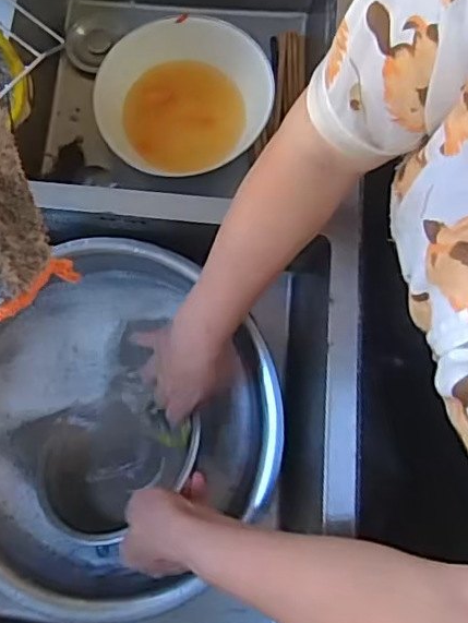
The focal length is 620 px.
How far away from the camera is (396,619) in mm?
412

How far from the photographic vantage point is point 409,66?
0.32 metres

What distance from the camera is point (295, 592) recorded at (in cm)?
45.2

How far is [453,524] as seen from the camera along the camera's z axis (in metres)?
0.57

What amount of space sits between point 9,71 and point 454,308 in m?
0.38

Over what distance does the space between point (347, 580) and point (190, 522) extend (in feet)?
0.46

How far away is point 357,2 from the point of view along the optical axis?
0.35 metres

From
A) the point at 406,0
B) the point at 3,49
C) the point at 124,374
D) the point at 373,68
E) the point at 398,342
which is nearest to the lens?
the point at 406,0

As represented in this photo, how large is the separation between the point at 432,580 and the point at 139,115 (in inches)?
20.87

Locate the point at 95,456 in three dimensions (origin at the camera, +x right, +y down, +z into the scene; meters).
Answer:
(-0.152, 0.145, 0.708)

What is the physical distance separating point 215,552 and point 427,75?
14.41 inches

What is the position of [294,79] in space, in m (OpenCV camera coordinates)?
(0.074, -0.282, 0.721)

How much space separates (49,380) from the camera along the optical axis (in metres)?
0.68

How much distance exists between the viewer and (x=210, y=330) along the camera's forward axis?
54.8 cm

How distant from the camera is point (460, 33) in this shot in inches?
11.03

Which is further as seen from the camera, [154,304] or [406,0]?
[154,304]

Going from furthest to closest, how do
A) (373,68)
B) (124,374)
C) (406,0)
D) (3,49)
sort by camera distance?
1. (124,374)
2. (3,49)
3. (373,68)
4. (406,0)

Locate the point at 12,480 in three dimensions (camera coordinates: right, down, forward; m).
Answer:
(-0.233, 0.166, 0.682)

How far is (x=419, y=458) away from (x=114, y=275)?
1.125 feet

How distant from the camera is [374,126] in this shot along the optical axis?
37.6 centimetres

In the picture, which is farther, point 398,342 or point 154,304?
point 154,304

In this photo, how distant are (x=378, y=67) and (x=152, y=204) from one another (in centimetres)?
26.3

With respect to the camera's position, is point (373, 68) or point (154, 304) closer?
point (373, 68)
